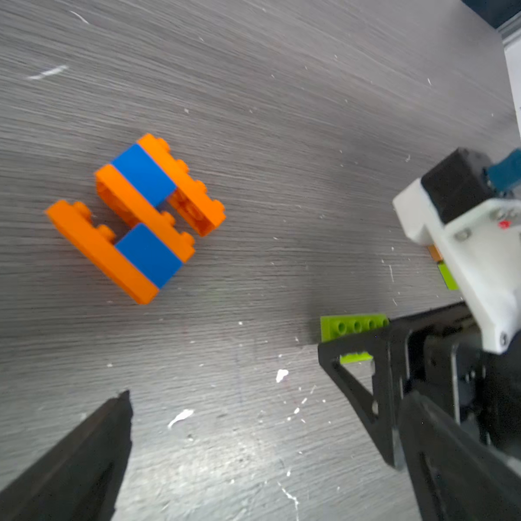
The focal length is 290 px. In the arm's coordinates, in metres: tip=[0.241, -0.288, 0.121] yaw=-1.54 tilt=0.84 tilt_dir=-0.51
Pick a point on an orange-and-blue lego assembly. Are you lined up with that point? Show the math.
Orange-and-blue lego assembly: at (134, 217)
Going straight down, the gripper lands at: (176, 372)
Offset right in the image ≈ -0.035 m
Offset up in the image ≈ 0.083 m
Image right, in the arm's axes = (cos(yaw), sin(yaw)) = (cos(-1.54), sin(-1.54)) = (0.031, -1.000)
Image up, in the arm's axes = (-sin(yaw), cos(yaw)) = (1.000, 0.031)
Move = offset right · image right + offset up · image up = -0.035 · (0.031, -1.000) + 0.083 · (1.000, 0.031) = (0.082, 0.038) m
Goal = tip + move = (0.241, -0.288) + (0.082, 0.038) = (0.323, -0.250) m
Distance to move = √(0.082² + 0.038²) = 0.090 m
Lined up (within 0.02 m)? 0.090 ≥ 0.02, so no
